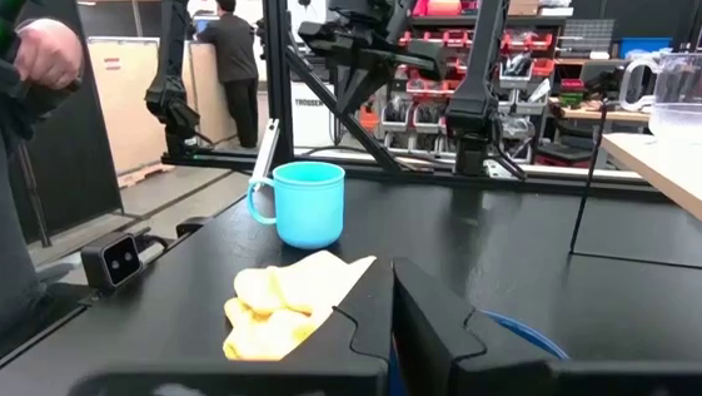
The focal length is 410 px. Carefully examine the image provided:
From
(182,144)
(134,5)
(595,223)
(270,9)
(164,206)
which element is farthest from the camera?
(134,5)

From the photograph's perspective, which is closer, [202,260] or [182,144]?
[202,260]

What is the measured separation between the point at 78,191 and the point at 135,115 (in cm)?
96.7

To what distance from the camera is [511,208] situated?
2.121 ft

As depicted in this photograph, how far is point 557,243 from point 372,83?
12.43 inches

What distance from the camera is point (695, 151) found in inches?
14.49

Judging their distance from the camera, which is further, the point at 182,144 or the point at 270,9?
the point at 182,144

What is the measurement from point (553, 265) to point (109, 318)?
47.8cm

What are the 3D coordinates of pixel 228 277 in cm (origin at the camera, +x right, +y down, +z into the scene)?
(-13.7, 8.9, 45.1)

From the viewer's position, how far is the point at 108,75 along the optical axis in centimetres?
311.6

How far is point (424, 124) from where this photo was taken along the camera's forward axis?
2.604 m

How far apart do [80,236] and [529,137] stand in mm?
2921

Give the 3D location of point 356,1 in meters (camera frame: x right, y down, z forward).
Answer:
(0.005, -0.203, 0.423)

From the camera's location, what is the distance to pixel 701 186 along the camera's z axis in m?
0.279

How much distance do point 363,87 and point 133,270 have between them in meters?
0.332

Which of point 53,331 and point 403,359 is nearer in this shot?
point 403,359

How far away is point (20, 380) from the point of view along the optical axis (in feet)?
1.013

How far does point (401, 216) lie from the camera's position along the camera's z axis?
61.9 centimetres

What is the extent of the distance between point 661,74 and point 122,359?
524 mm

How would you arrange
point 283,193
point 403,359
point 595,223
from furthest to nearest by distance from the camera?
point 595,223
point 283,193
point 403,359

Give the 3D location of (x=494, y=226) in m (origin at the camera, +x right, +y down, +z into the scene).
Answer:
(0.207, 0.041, 0.583)

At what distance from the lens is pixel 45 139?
2.417 metres

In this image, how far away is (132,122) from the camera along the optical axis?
335.3 cm
